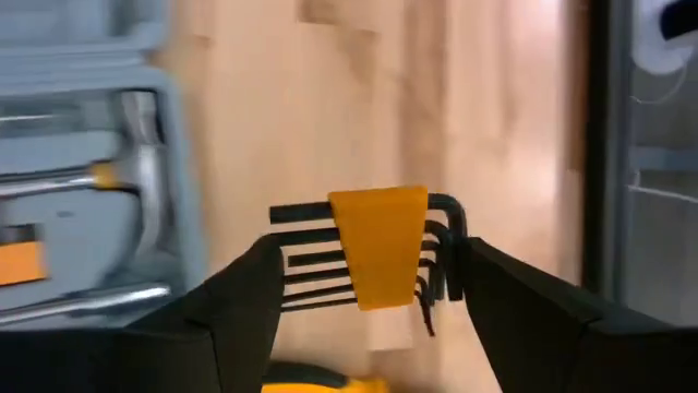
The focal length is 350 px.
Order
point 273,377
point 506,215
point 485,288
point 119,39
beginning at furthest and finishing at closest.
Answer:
1. point 506,215
2. point 273,377
3. point 119,39
4. point 485,288

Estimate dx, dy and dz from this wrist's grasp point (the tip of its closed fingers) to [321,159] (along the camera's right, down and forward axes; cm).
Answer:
(-2.6, -4.0, 9.6)

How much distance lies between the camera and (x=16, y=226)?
6.15 inches

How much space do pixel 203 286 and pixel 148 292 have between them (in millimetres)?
116

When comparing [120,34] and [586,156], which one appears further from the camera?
[586,156]

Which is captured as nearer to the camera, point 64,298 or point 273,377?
point 64,298

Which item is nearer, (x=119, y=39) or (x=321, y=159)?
(x=119, y=39)

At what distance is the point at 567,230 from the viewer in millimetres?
245

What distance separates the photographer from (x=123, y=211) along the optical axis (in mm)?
166

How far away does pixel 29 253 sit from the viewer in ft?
0.514

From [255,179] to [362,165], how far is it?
0.203ft

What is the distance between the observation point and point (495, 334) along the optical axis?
86 millimetres

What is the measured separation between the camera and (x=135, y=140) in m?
0.163

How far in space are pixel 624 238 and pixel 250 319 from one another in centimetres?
26.1

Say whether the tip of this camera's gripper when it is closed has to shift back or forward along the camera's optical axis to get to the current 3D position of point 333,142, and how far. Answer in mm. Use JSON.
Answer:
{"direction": "forward", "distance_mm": 98}

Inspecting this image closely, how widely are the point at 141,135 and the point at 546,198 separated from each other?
245 mm

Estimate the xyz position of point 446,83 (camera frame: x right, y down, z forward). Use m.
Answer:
(0.062, -0.071, 0.222)

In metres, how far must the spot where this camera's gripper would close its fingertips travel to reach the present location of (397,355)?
0.137

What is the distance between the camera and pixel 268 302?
0.090 m

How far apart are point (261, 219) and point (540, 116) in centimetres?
19.4

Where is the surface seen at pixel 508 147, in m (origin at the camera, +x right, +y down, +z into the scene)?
(0.105, -0.033, 0.233)

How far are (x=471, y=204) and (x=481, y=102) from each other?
0.066 m

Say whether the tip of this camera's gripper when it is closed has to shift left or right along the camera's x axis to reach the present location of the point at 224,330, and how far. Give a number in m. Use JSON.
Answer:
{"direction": "left", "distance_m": 0.033}

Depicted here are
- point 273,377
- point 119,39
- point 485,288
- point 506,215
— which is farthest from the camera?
point 506,215

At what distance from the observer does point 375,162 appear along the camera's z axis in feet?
0.698

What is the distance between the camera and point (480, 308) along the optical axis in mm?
93

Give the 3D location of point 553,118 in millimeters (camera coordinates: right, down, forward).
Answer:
(139, -54, 240)
